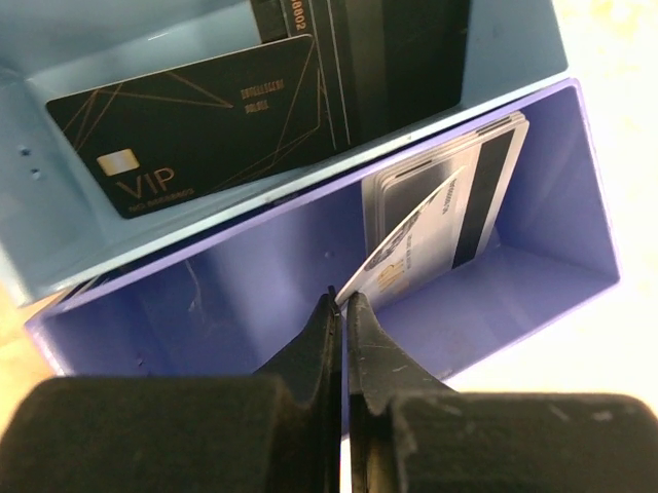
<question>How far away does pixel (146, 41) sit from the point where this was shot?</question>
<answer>0.170 m from the camera.</answer>
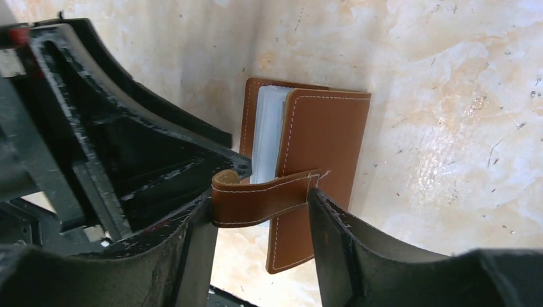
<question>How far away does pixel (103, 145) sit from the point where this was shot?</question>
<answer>0.128 m from the camera.</answer>
